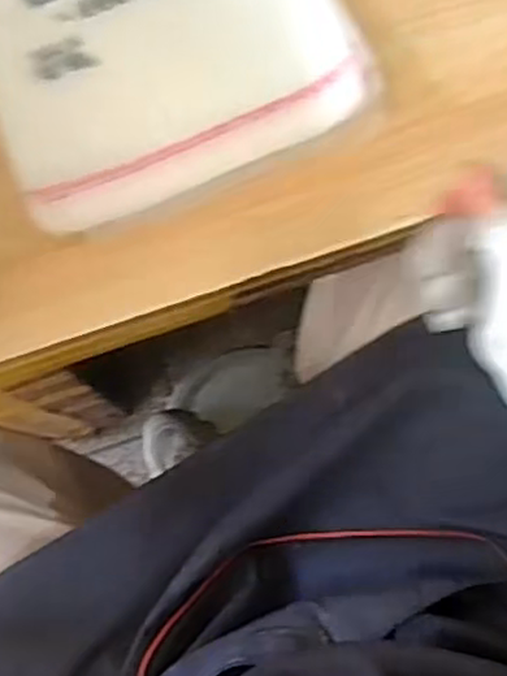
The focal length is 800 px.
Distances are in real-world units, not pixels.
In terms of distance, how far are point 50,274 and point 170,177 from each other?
0.09 meters

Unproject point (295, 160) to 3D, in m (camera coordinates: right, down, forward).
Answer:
(0.024, -0.101, 0.483)

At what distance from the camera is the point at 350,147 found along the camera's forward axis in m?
0.48

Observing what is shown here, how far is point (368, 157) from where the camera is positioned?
0.49 metres

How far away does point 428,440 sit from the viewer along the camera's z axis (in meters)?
0.54

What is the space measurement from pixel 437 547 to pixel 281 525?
0.343 feet

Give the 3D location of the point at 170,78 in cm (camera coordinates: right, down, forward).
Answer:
(-5.1, -15.4, 50.2)

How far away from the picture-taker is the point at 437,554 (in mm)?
525

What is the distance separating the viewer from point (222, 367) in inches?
42.45

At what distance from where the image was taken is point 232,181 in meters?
0.48

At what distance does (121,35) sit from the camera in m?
0.50

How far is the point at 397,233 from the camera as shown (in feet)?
1.56

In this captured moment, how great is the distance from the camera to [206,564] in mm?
517

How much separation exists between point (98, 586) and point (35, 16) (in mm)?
368

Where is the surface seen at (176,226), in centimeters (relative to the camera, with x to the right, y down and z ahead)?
(-4.7, -6.4, 48.1)
